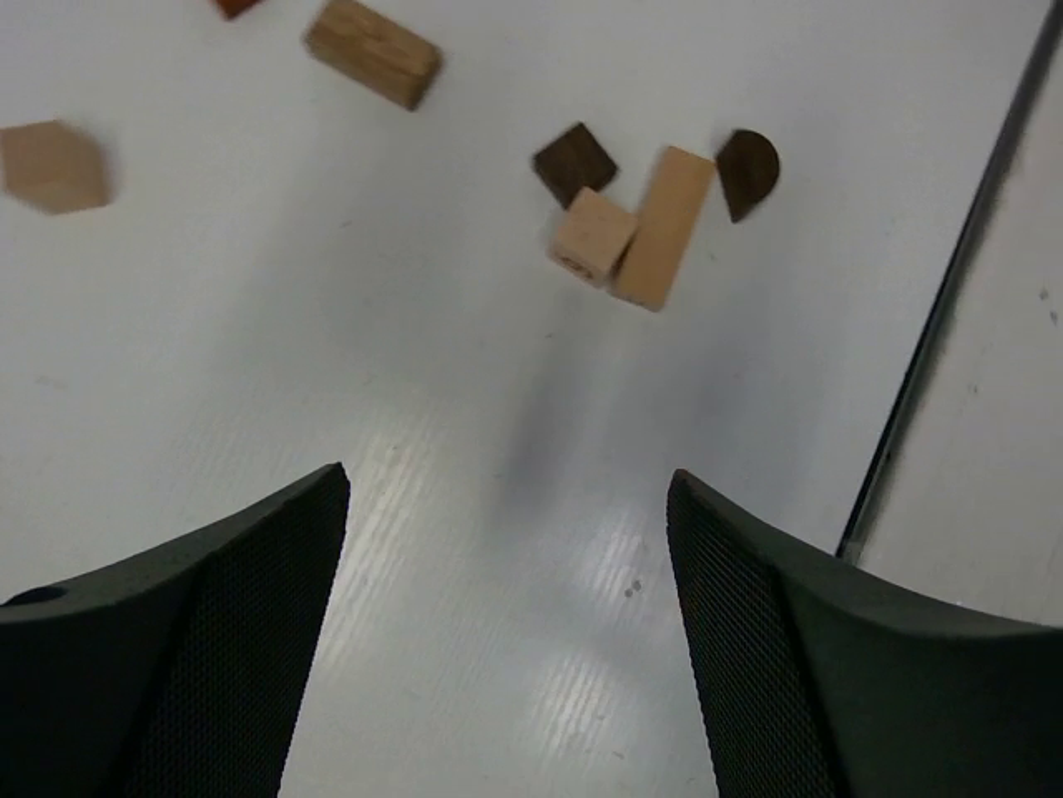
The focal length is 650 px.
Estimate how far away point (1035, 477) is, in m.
0.31
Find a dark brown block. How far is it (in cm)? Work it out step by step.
Location: (570, 165)
Edges: (549, 187), (601, 146)
Span in the image = sqrt((601 - 549)**2 + (187 - 146)**2) = 66 px
True span ~ 3.1 cm
Distance from the camera = focal length * true span / span in the image = 650 * 3.1 / 66 = 30.5 cm
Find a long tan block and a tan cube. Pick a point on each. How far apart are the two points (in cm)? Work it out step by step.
Long tan block: at (681, 183), depth ~ 30.3 cm
Tan cube: at (595, 231), depth ~ 28.7 cm
Gap across the image ~ 5.0 cm
Depth gap = 30.3 - 28.7 = 1.6 cm
Total distance = sqrt(gap across the image**2 + depth gap**2) = sqrt(5.0**2 + 1.6**2) = 5.2 cm
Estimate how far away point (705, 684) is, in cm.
11.7
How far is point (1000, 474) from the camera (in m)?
0.31
